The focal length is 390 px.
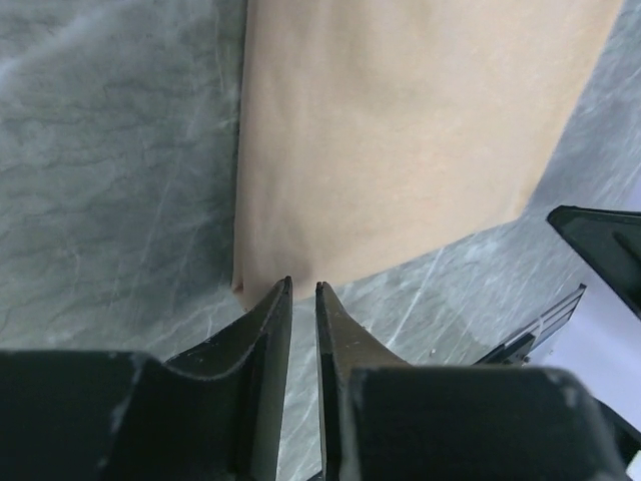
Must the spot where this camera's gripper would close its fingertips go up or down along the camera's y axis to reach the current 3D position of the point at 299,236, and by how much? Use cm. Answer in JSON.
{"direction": "up", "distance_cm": 2.0}

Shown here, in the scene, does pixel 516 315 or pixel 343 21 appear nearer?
pixel 343 21

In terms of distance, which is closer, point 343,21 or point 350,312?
point 343,21

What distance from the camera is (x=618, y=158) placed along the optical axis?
16.97 inches

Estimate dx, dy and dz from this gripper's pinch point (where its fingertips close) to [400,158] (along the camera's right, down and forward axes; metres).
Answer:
(0.043, -0.056, 0.031)

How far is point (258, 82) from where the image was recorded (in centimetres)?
12.4

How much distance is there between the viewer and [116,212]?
119 millimetres

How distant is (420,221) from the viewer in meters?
0.213

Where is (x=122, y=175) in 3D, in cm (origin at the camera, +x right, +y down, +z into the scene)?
(-5.8, -2.0, 11.5)

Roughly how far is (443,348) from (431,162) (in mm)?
218

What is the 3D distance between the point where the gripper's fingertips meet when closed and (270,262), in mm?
19

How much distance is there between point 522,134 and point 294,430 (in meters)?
0.237

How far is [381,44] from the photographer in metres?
0.142

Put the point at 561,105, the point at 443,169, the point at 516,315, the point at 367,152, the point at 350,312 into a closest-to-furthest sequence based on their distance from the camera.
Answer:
the point at 367,152 → the point at 443,169 → the point at 350,312 → the point at 561,105 → the point at 516,315

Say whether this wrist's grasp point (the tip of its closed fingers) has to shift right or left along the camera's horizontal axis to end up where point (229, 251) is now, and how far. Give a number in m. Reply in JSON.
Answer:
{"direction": "left", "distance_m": 0.029}

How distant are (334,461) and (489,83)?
0.197 metres

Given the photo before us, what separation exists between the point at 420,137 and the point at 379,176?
0.029 metres

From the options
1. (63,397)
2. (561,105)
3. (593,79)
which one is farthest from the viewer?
(593,79)

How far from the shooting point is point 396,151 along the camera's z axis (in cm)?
17.6

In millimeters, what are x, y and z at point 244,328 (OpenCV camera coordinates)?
(-18, 21, 95)

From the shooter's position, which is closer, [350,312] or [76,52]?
[76,52]

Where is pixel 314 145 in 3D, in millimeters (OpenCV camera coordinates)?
(-2, -36, 147)

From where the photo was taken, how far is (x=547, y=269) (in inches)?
17.99

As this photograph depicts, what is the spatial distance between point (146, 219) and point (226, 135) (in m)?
0.038

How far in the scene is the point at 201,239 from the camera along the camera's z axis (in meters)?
0.143

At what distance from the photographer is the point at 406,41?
0.149 meters

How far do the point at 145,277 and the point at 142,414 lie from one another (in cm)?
10.8
